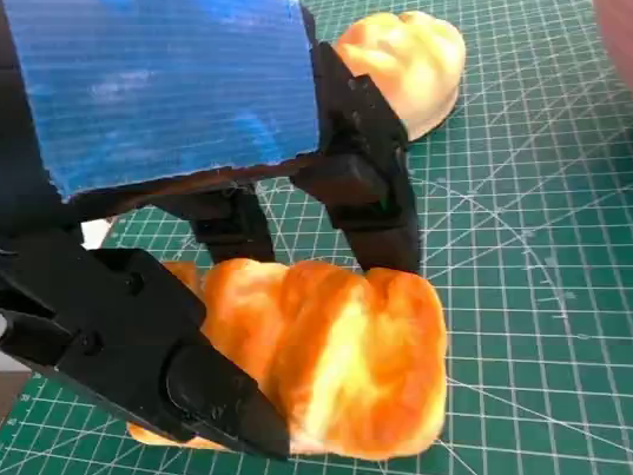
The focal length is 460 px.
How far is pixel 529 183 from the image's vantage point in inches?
7.92

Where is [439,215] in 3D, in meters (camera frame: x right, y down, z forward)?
(0.053, -0.010, 0.201)

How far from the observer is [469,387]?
15.2 cm

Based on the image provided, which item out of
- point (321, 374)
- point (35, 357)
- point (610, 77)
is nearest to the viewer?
point (35, 357)

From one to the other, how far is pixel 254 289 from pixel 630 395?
11.7 cm

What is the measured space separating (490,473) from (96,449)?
0.447 ft

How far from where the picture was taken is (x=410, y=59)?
21.2 centimetres

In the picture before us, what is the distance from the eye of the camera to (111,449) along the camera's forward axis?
0.166 m

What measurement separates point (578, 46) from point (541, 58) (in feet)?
0.069

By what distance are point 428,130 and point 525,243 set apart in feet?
0.258

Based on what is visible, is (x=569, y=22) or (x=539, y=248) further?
(x=569, y=22)

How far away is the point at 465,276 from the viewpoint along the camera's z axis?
0.586 feet

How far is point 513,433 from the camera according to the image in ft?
0.458

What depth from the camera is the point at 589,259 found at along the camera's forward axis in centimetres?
17.1

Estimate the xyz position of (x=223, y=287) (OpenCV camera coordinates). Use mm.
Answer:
(-26, 14, 130)

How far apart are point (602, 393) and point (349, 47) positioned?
0.177 metres

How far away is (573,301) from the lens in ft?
0.532

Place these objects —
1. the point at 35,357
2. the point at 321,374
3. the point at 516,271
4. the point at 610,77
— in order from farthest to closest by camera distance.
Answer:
the point at 610,77 → the point at 516,271 → the point at 321,374 → the point at 35,357

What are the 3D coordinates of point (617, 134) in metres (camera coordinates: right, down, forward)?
(0.135, -0.046, 0.208)

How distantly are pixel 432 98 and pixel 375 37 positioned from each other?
40 mm

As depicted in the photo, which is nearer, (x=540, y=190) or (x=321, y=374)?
(x=321, y=374)

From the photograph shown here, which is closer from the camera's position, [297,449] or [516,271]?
[297,449]

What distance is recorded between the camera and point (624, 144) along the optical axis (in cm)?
20.3
